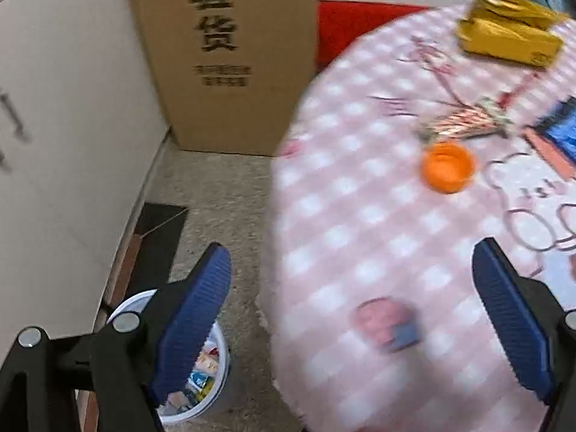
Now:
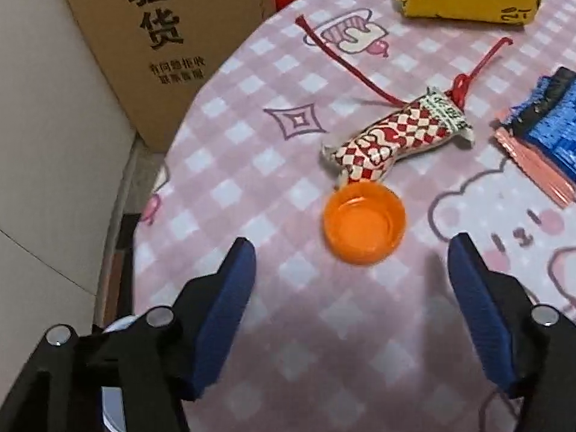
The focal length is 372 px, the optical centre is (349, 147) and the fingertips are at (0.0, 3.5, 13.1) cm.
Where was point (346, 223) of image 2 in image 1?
[436, 166]
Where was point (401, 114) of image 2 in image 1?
[468, 109]
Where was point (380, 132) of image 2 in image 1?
[456, 117]
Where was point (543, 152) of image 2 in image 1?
[555, 144]
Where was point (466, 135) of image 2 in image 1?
[507, 129]
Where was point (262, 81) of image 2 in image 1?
[369, 78]
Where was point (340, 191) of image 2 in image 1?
[431, 148]
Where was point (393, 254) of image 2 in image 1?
[464, 190]
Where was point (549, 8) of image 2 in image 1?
[566, 57]
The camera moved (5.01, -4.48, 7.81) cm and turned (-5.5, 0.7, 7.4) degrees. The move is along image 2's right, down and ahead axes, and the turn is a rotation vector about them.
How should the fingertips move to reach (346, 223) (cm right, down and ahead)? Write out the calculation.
Same point in image 1: (436, 166)
Lens distortion: small
With the camera's turn undone = (436, 166) rotated by (5.5, -0.7, -7.4) degrees = (431, 119)
Disparity in y = 119 − 223 = -104 px
Pixels from centre = 119 − 147 = -28 px
Depth = (focal length × move down − pixels from centre × move ahead) / disparity = (372 × (-4.48) − (-28) × 7.81) / (-104) = (-1666.56 − (-218.68)) / (-104) = -1447.88 / (-104) = 13.9 cm
Right of the camera = (x − centre x) × depth / focal length = (346 − 349) × 13.9 / 372 = -0.1 cm
Down from the camera = (y − centre y) × depth / focal length = (223 − 147) × 13.9 / 372 = 2.8 cm
Offset = (right, down, depth) − fingertips = (-0.1, 2.8, 13.9) − (0.0, 3.5, 13.1) = (-0.1, -0.7, 0.8) cm
Between the fingers? maybe
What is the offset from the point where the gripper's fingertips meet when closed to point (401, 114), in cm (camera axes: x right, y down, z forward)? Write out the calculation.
Same point in image 1: (468, 109)
Lens distortion: too large to triangulate
Estimated depth ≈ 16.3 cm
Right of the camera = (x − centre x) × depth / focal length = (401 − 349) × 16.3 / 372 = 2.3 cm
Down from the camera = (y − centre y) × depth / focal length = (114 − 147) × 16.3 / 372 = -1.4 cm
Offset = (right, down, depth) − fingertips = (2.3, -1.4, 16.3) − (0.0, 3.5, 13.1) = (2.3, -4.9, 3.2) cm
Between the fingers? no
